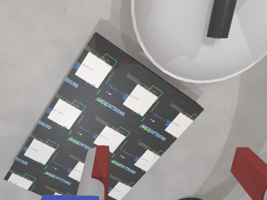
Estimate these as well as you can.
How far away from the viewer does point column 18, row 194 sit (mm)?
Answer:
279 millimetres
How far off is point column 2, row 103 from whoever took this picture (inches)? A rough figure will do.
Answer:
9 inches
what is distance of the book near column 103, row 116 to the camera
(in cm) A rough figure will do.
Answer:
22 centimetres
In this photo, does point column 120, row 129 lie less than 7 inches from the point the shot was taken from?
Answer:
no
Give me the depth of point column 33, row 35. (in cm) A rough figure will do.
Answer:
19 centimetres
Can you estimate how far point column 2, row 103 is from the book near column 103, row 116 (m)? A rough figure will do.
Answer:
0.14 metres
